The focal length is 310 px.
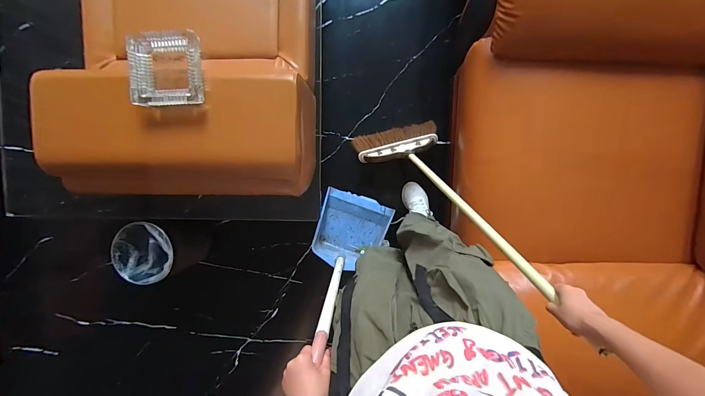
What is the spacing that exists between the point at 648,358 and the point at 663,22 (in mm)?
803

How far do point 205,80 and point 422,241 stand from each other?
0.71 metres

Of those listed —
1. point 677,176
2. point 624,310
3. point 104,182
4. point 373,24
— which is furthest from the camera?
point 373,24

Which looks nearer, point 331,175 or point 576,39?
point 576,39

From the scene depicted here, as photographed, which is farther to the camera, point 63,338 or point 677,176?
point 63,338

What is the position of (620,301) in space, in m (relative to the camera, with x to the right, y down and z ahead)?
(0.629, 0.243, 0.735)

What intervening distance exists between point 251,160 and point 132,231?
496mm

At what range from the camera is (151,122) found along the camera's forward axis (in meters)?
0.86

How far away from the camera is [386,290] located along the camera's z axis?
565 millimetres

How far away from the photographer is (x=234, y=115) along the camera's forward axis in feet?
2.95

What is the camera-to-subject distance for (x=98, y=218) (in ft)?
4.41

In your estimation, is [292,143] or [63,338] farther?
[63,338]

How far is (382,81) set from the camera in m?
1.25

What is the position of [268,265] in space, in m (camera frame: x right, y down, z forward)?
(-0.359, 0.287, 1.334)

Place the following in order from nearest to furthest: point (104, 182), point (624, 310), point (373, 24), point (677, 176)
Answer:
point (624, 310)
point (677, 176)
point (104, 182)
point (373, 24)

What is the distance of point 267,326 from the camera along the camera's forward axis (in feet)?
4.39

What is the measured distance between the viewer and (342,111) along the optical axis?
1273mm

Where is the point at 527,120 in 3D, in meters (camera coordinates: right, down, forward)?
(0.516, -0.230, 0.924)

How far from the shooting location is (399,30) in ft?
3.99

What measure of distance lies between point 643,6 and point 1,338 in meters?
2.33

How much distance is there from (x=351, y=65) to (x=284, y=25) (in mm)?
318

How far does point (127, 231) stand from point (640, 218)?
1.55 meters

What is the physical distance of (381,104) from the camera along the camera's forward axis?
1260mm
